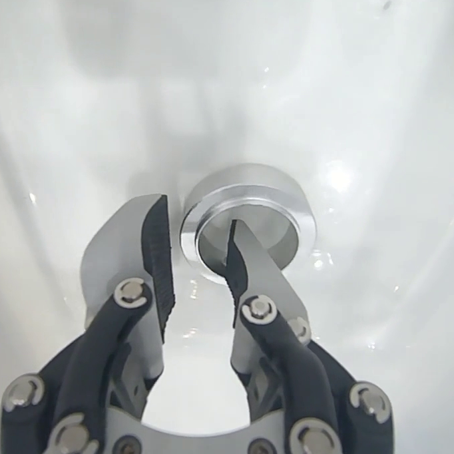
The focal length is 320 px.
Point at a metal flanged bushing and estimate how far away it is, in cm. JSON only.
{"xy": [258, 195], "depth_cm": 10.9}
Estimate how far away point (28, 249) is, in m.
0.14
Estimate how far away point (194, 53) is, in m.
0.09
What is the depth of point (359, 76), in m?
0.09
